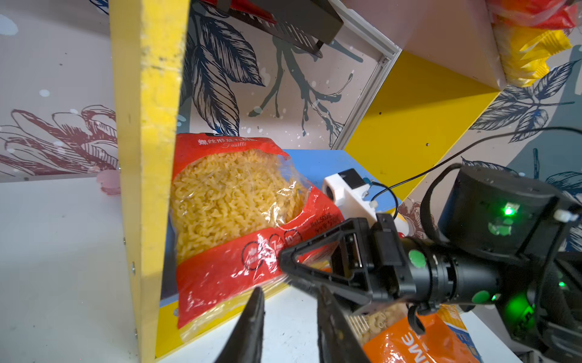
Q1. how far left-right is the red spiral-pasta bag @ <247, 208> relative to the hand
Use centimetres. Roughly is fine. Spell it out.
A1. Left four centimetres.

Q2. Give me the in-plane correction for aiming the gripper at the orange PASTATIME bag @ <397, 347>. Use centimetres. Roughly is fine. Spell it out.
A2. Right sixteen centimetres, down twenty-six centimetres.

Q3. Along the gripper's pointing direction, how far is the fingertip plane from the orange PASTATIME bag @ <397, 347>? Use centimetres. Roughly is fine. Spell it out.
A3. Ten centimetres.

